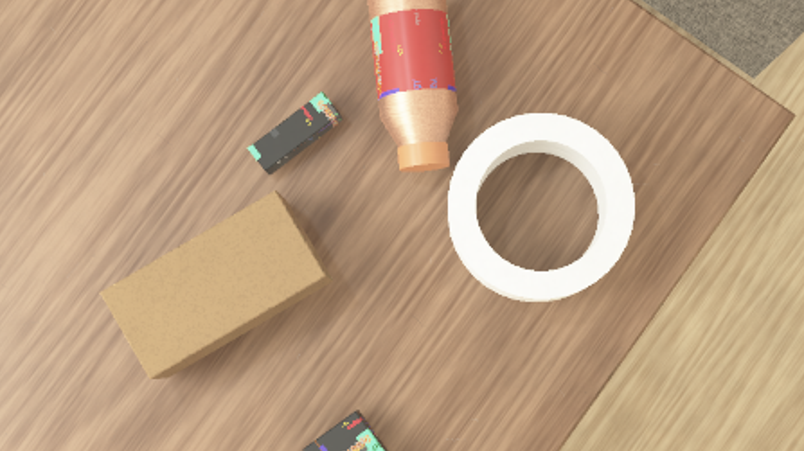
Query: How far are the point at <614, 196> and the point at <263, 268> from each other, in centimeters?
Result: 20.5
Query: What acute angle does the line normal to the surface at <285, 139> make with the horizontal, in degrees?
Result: 89
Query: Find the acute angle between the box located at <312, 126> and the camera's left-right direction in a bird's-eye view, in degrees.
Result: 38
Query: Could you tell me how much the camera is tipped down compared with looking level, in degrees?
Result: 84
